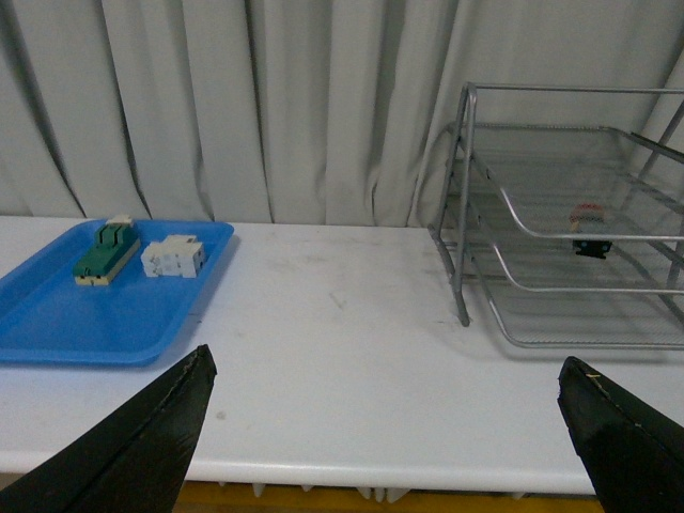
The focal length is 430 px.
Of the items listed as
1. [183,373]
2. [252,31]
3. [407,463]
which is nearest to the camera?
[183,373]

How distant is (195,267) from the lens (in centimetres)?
61.0

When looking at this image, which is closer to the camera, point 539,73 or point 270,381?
point 270,381

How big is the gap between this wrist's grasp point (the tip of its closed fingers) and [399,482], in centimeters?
31.0

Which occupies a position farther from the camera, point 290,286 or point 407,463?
point 290,286

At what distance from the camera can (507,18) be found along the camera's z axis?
1.858ft

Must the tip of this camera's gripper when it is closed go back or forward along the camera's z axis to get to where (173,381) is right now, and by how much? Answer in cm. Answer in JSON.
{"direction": "back", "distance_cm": 1.8}

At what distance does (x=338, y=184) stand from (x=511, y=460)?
1.598ft

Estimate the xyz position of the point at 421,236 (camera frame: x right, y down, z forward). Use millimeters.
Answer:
(141, -46, 752)

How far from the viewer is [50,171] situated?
0.726m

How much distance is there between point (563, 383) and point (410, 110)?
59.9cm

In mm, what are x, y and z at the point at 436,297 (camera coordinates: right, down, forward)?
(131, 48, 589)

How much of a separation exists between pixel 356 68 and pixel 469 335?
1.307 feet

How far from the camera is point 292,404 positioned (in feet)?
1.390

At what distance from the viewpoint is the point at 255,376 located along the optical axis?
455 mm

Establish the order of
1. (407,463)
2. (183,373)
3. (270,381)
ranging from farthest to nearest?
(270,381) > (407,463) > (183,373)

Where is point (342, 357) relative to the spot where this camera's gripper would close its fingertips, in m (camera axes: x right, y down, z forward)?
(-0.008, 0.085, 0.382)

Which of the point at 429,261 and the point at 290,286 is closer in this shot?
the point at 290,286

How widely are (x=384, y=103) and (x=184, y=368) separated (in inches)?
24.79

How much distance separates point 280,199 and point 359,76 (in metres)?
0.246

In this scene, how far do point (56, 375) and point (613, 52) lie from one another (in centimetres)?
81.3

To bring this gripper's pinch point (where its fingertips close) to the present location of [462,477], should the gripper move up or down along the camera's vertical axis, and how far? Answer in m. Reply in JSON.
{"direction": "down", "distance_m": 0.161}

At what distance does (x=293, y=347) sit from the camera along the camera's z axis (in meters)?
0.496

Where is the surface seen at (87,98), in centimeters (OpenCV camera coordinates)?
(-39.2, -25.3, 65.1)

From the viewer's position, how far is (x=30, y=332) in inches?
20.08

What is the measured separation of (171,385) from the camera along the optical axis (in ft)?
0.271

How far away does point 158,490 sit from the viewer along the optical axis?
0.256 ft
